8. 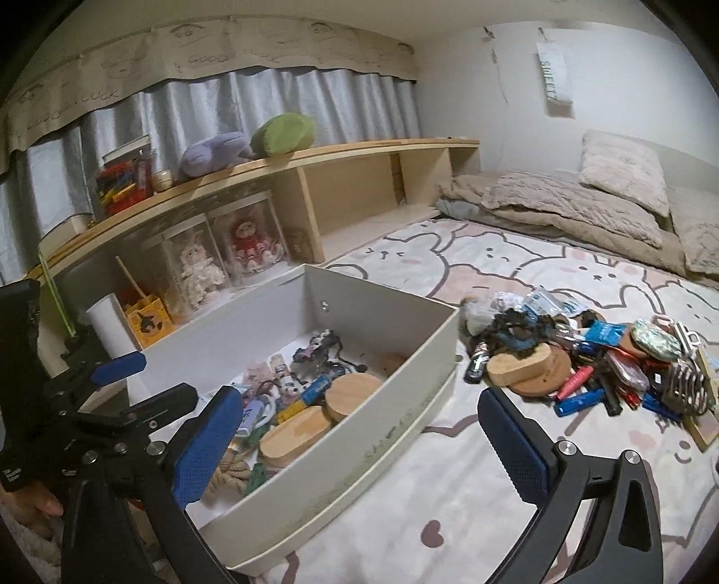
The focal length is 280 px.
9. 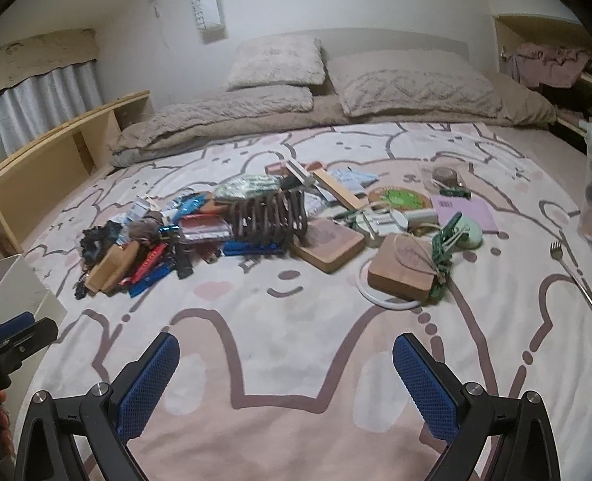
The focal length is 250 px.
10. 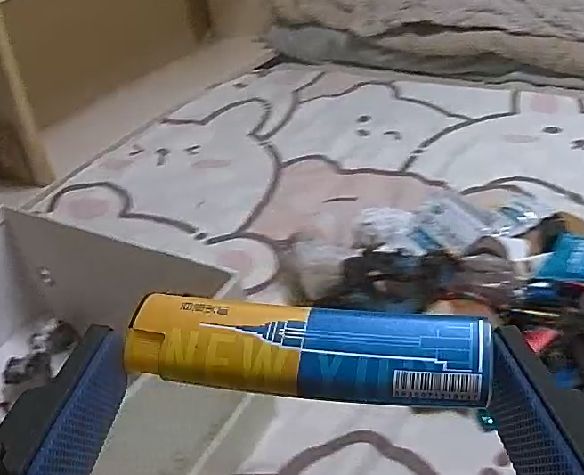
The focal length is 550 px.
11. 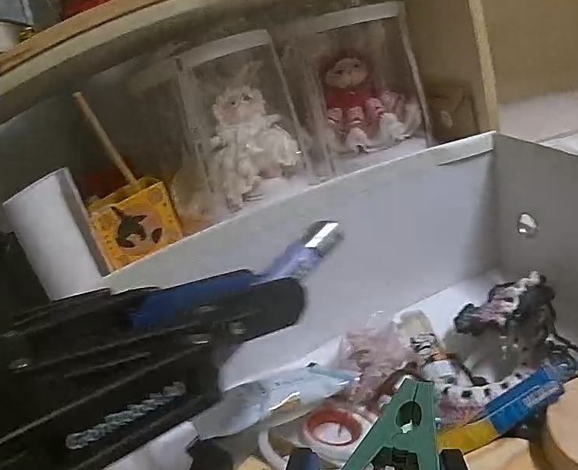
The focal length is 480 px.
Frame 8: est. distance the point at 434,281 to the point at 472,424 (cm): 36.4
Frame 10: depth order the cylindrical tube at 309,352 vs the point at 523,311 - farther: point at 523,311
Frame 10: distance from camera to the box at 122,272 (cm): 37.3
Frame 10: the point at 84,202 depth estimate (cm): 64.6
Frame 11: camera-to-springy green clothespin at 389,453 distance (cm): 10.6
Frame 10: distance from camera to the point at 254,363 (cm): 10.8
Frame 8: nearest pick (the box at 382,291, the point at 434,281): box at 382,291
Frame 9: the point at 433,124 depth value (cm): 66.6
